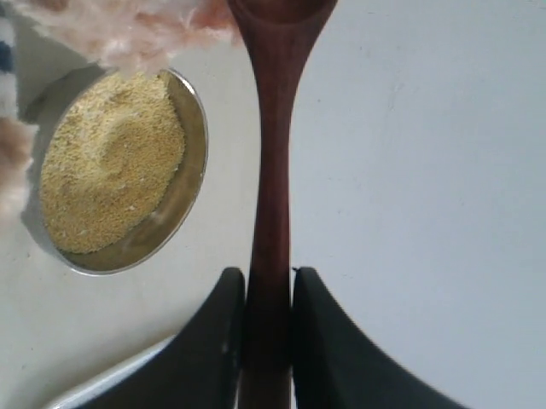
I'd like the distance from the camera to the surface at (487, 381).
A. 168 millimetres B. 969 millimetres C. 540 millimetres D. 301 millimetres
C. 540 millimetres
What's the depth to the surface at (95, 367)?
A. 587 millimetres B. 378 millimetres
B. 378 millimetres
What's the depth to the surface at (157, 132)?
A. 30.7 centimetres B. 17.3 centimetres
A. 30.7 centimetres
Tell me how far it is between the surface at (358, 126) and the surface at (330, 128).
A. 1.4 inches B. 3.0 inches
A. 1.4 inches
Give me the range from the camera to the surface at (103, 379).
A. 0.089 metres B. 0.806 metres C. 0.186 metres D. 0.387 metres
D. 0.387 metres
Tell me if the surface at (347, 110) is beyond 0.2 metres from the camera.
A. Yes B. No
A. Yes
